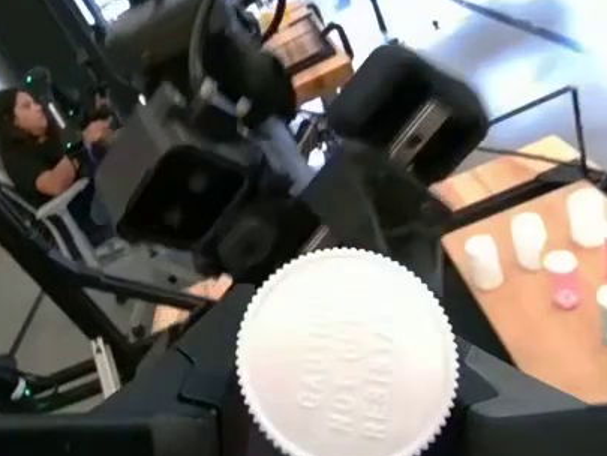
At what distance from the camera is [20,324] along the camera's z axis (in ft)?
10.90

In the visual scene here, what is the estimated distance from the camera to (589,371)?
1.522 ft

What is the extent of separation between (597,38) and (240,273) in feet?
11.24

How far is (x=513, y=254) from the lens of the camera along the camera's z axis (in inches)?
23.94

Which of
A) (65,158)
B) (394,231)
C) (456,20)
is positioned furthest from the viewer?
(456,20)

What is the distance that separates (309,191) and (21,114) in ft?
7.62

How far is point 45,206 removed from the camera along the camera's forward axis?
2230mm

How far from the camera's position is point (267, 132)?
0.800 ft

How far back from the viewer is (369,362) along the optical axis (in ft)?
0.21

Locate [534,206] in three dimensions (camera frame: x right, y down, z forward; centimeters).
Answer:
(30.4, -2.9, 66.0)

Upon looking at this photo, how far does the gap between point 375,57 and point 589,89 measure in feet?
9.34

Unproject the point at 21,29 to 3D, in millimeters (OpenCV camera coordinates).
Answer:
(-2541, -1791, 4170)

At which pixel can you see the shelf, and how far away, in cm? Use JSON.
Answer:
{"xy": [537, 329], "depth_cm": 51.8}

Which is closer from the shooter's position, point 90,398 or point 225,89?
point 225,89

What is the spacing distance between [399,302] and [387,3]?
517.2cm

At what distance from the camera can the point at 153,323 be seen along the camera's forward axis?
89.4cm

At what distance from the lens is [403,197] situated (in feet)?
0.57

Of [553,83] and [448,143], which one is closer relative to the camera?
[448,143]
